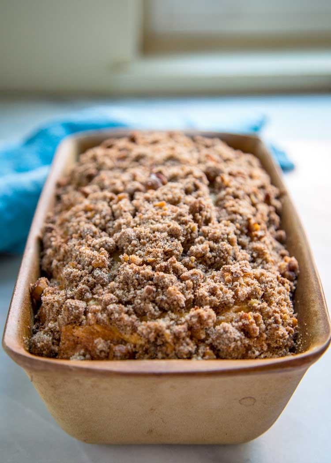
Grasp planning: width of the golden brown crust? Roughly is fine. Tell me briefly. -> Best guess: 11 cm.
